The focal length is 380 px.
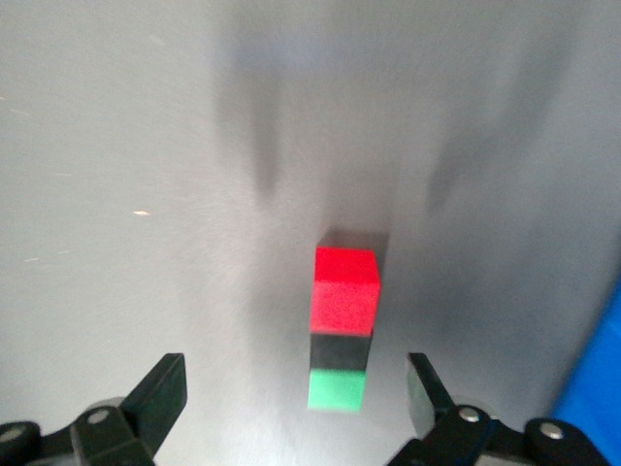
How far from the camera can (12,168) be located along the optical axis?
0.646ft

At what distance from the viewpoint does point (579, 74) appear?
0.177 m

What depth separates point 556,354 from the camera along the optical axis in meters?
0.270

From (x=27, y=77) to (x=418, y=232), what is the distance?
0.214 metres

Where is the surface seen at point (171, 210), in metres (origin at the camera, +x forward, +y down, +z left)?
(0.210, -0.014, 0.080)

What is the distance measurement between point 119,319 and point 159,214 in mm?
89

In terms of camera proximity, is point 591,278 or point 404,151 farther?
point 591,278

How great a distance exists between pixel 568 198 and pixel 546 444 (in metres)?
0.163

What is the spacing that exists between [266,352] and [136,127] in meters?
0.168

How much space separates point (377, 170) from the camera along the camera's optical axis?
20.0cm

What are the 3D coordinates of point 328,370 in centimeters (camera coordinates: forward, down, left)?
(22.9, 8.3, -0.9)

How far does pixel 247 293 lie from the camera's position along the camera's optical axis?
240 millimetres

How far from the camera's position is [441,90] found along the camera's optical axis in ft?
0.592

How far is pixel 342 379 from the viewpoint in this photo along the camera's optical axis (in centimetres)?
23.3

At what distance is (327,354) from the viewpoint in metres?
0.222

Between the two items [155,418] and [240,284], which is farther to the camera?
[240,284]

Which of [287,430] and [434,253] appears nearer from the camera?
[434,253]

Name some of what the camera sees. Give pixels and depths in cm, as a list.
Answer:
- red cube [346,289]: 19.5 cm
